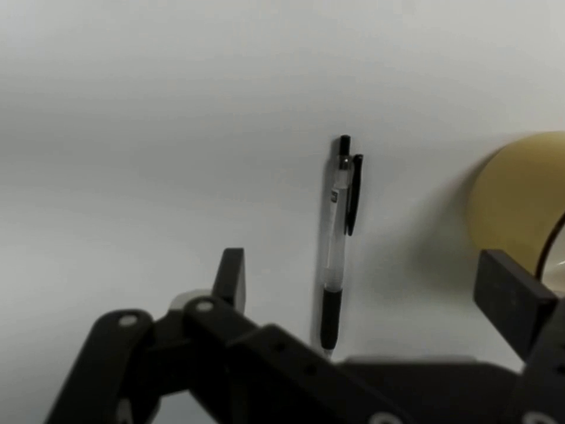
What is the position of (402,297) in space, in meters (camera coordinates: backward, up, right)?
(-0.269, -0.053, 0.075)

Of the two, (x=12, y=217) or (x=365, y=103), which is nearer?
(x=365, y=103)

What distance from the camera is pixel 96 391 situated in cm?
8.5

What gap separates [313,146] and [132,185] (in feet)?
0.342

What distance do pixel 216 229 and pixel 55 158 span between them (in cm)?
9.6

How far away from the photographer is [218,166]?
0.788 feet

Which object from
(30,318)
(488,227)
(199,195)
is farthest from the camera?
(30,318)

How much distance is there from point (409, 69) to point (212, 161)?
0.115 metres

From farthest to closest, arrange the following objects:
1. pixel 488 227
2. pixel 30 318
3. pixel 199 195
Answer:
1. pixel 30 318
2. pixel 199 195
3. pixel 488 227

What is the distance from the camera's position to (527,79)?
22.4cm

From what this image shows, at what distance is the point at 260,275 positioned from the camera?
26.4 centimetres

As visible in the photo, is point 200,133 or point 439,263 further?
point 439,263

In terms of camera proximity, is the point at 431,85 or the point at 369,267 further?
the point at 369,267

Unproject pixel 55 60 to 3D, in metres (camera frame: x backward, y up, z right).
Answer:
(-0.222, 0.077, -0.116)

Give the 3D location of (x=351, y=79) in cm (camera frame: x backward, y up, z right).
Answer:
(-22.4, 6.9, 3.6)

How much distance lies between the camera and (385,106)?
22.9 cm

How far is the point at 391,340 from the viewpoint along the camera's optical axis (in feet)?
0.917

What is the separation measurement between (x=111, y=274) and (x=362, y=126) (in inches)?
6.79

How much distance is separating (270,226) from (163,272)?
72mm

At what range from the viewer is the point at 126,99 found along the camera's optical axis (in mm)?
228

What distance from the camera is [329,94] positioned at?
0.744 feet

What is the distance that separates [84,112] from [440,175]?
0.646ft

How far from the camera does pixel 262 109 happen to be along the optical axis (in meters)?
0.230
